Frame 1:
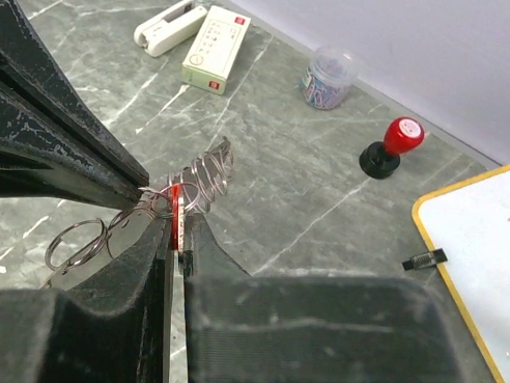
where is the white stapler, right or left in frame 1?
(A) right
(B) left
B
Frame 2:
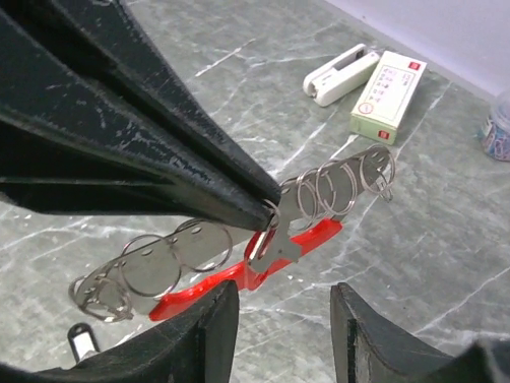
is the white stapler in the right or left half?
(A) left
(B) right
B
